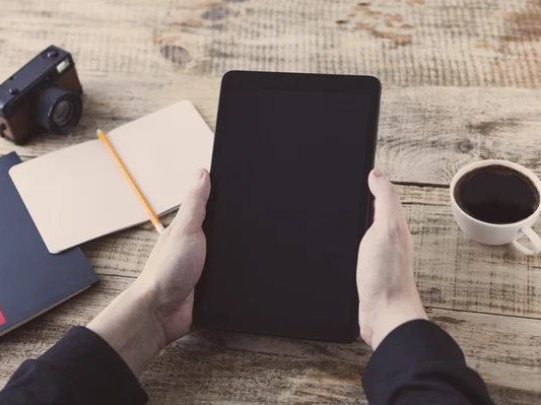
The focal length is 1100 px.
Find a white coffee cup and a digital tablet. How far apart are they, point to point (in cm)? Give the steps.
White coffee cup: pixel (499, 229), depth ≈ 89.7 cm
Digital tablet: pixel (288, 205), depth ≈ 91.9 cm
Offset in the image plane ≈ 17.2 cm
Depth offset = 91.9 − 89.7 = 2.2 cm
Distance = √(offset in the image plane² + depth offset²) = √(17.2² + 2.2²) = 17.3 cm
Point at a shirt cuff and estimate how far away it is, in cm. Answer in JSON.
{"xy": [409, 351], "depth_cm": 82.9}
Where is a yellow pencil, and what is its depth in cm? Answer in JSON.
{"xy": [131, 182], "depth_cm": 100.2}
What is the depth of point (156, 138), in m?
1.04
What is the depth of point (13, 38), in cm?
113.9
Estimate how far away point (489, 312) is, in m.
0.91
